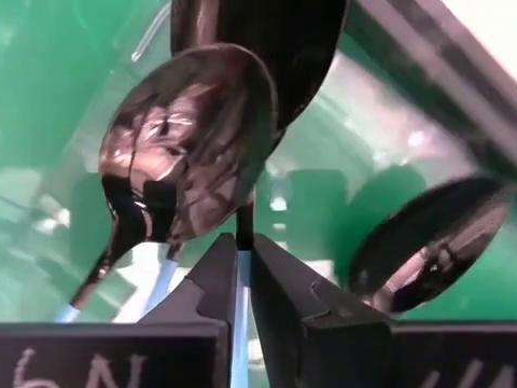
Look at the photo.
Question: Under 15 cm from my fingertips to the dark bowl located at (277,44)? Return a boolean.
Answer: true

